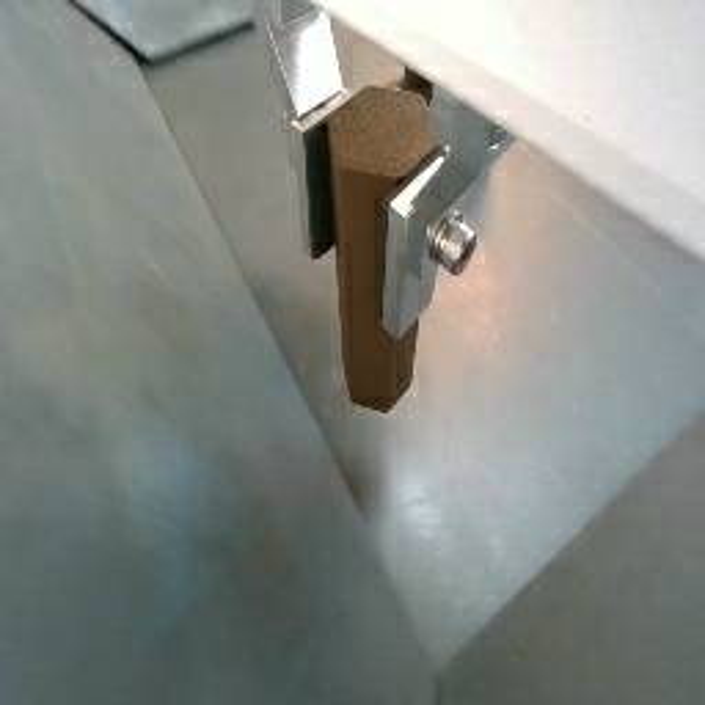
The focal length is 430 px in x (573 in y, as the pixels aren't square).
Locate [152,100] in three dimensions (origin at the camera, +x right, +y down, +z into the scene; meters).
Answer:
(-0.183, -0.180, 0.406)

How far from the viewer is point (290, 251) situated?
0.331 m

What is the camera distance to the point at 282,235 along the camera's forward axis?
33.9cm

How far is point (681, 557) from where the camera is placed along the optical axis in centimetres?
18.4

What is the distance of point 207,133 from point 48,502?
1.088 feet

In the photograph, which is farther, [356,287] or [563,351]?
[563,351]

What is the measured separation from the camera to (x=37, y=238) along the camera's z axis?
19.9cm

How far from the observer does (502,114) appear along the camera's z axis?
0.217ft

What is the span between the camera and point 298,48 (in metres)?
0.120

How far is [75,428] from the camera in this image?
0.506 ft

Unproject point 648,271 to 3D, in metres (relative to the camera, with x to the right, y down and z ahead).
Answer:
(0.222, -0.045, 0.311)

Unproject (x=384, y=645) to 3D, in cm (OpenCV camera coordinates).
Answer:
(1.7, 9.6, 18.5)

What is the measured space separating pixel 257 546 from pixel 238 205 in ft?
0.797

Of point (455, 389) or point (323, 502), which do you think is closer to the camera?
point (323, 502)

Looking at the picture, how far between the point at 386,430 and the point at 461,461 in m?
0.045

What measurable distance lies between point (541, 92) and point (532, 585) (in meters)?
0.206

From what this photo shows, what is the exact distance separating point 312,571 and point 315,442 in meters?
0.066

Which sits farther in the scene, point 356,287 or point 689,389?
point 689,389

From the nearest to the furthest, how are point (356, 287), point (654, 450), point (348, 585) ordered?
1. point (356, 287)
2. point (348, 585)
3. point (654, 450)

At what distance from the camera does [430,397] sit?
27.0cm

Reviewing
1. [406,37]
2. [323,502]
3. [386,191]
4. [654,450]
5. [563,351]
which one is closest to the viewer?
[406,37]

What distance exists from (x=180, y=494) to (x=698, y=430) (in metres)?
0.277

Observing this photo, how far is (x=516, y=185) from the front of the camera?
358 millimetres
